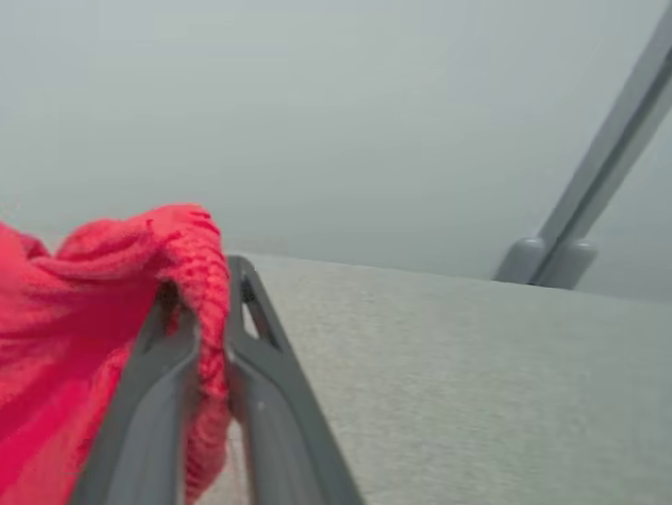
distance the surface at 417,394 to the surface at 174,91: 0.429 metres.
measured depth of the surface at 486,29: 0.559 metres.
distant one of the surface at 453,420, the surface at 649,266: The surface at 649,266.
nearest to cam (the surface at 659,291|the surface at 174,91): The surface at 174,91.
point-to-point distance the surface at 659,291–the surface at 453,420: 0.646 metres.
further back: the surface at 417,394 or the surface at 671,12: The surface at 671,12.
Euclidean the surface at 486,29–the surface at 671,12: 0.181 metres.
